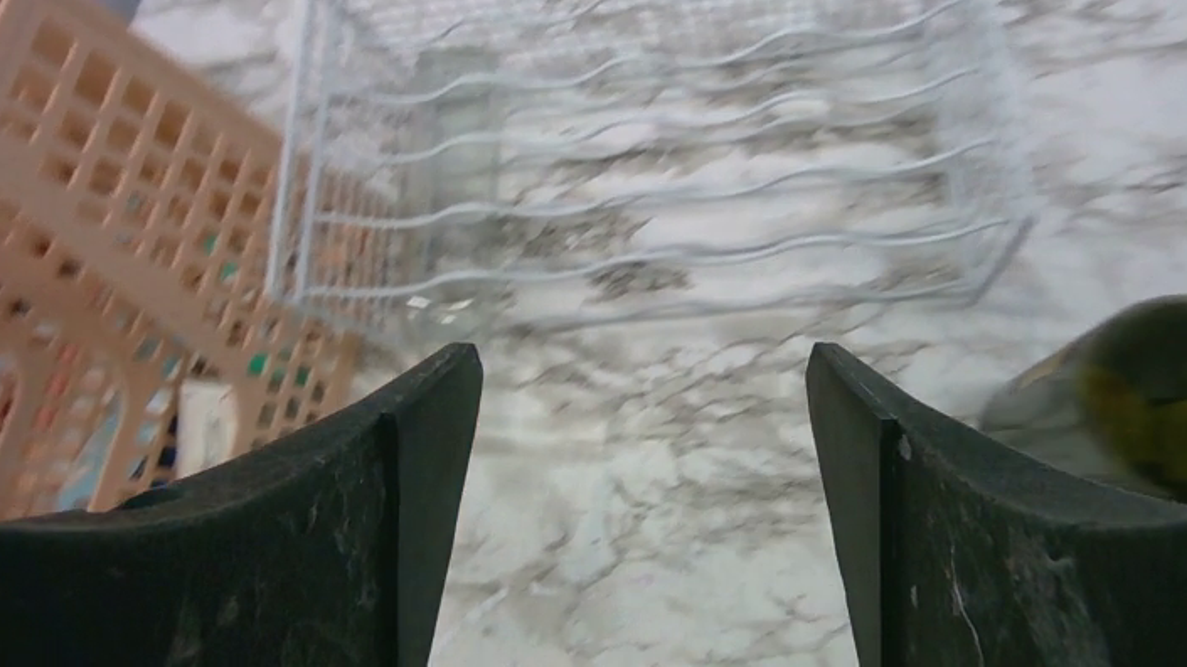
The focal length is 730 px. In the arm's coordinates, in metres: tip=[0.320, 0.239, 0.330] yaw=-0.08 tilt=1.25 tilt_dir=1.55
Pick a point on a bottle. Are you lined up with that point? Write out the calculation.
Bottle: pixel (1176, 406)
Where the gripper would land if lowered vertically: (761, 484)
Gap right in the image ≈ 0.146 m
Gap up in the image ≈ 0.003 m
Image right, in the arm's axes = (cos(yaw), sin(yaw)) = (cos(-0.08), sin(-0.08)) = (0.997, -0.080)
Image up, in the arm's axes = (-sin(yaw), cos(yaw)) = (0.080, 0.997)
Move = gap right · image right + gap up · image up = 0.146 · (0.997, -0.080) + 0.003 · (0.080, 0.997) = (0.146, -0.009) m
Goal = tip + move = (0.320, 0.239) + (0.146, -0.009) = (0.466, 0.230) m
Length of the move = √(0.146² + (-0.009)²) = 0.146 m
Lined up (within 0.02 m)? 0.146 ≥ 0.02, so no
